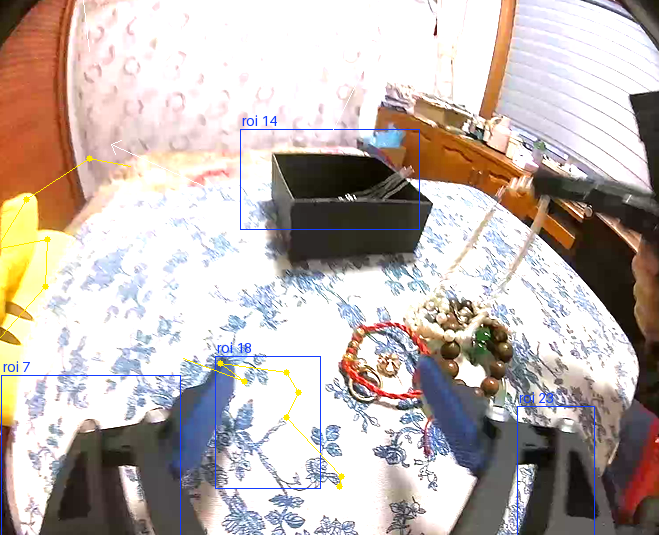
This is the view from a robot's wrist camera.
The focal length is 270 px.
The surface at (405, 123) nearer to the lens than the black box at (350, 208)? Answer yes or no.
no
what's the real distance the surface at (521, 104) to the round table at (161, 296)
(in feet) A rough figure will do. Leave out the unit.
7
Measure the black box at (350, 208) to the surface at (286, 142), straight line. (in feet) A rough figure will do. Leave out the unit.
7
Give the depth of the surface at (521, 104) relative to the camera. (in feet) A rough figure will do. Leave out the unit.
4
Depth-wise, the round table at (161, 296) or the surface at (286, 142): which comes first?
round table at (161, 296)
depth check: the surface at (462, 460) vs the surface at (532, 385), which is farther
surface at (532, 385)
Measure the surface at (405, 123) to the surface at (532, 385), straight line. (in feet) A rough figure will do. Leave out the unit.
7
